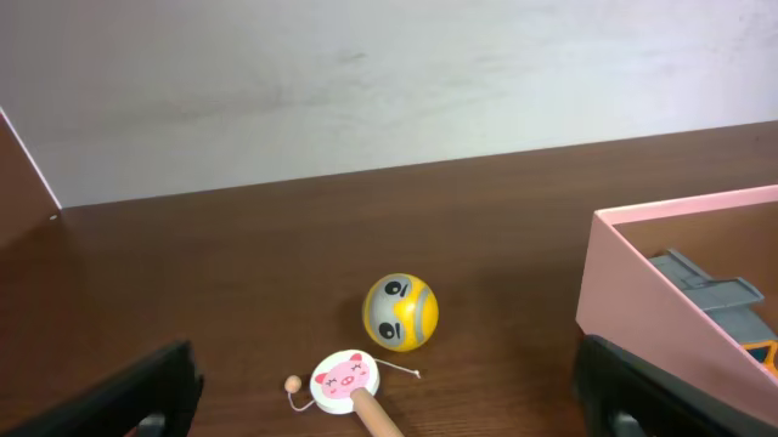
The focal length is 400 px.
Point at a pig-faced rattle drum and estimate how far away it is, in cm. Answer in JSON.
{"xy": [344, 380], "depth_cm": 28.1}
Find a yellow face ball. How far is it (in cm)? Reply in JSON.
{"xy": [401, 302], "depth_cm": 28.2}
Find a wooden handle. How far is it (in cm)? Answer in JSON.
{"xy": [368, 412], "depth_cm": 25.6}
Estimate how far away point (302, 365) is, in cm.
31.0
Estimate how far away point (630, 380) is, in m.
0.074
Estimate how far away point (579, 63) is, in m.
0.565
